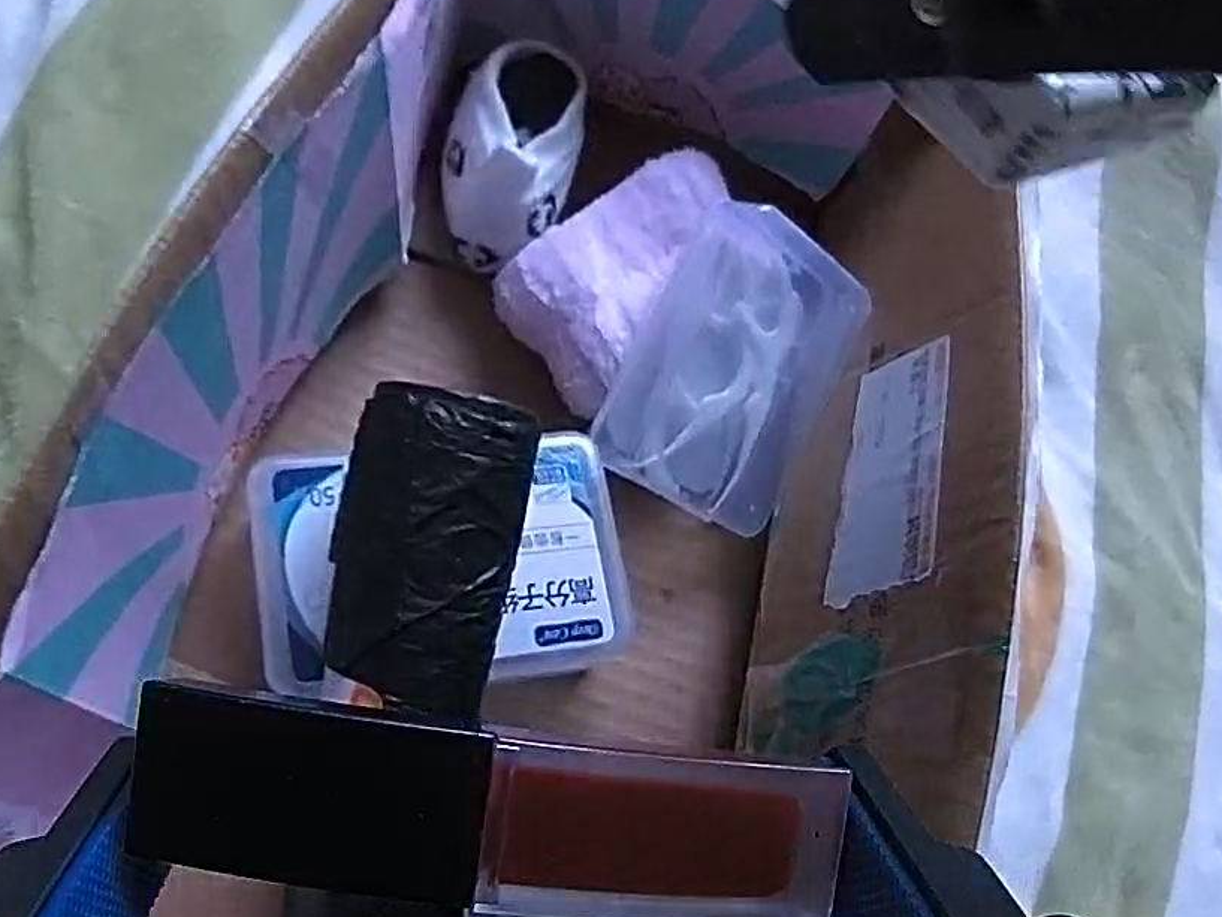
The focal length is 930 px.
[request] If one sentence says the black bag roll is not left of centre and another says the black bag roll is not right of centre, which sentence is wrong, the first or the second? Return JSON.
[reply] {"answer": "the first"}
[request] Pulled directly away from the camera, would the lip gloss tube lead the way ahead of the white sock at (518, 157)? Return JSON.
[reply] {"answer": "no"}
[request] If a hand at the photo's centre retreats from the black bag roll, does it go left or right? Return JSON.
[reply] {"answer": "right"}
